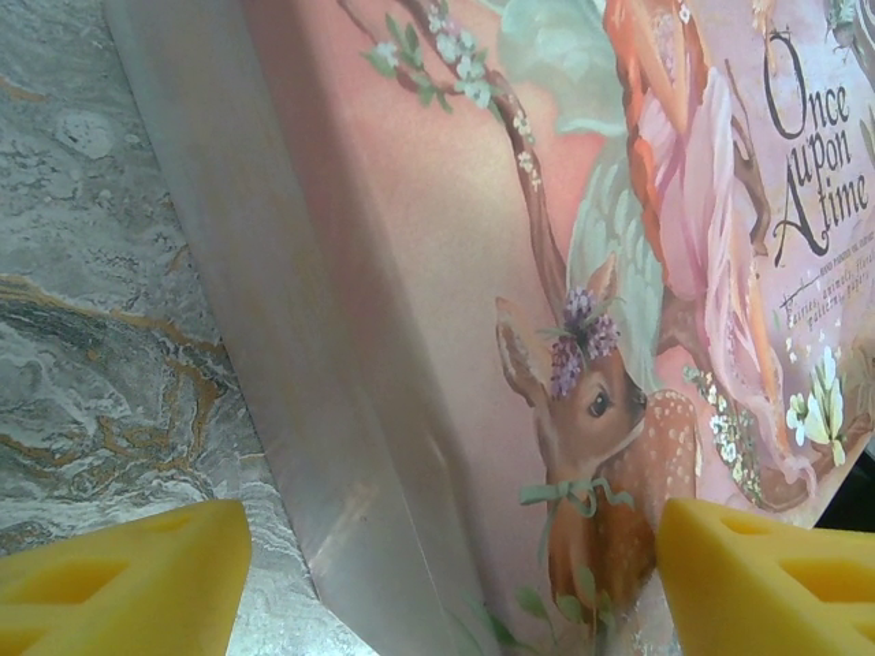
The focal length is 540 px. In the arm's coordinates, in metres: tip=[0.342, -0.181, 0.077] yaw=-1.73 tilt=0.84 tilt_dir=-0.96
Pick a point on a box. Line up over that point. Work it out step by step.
Box: pixel (581, 304)
Going straight down, the gripper lands at: (451, 530)
Error right in the image ≈ 0.007 m
Error up in the image ≈ 0.038 m
Image right, in the arm's axes = (cos(yaw), sin(yaw)) = (cos(-1.73), sin(-1.73)) = (-0.159, -0.987)
Image up, in the arm's axes = (-sin(yaw), cos(yaw)) = (0.987, -0.159)
Move = error right × image right + error up × image up = 0.007 × (-0.159, -0.987) + 0.038 × (0.987, -0.159) = (0.036, -0.013) m
New position = tip + move = (0.342, -0.181) + (0.036, -0.013) = (0.378, -0.194) m
Distance to move = √(0.036² + (-0.013)²) = 0.038 m
Already lined up (within 0.02 m)? 0.038 ≥ 0.02, so no
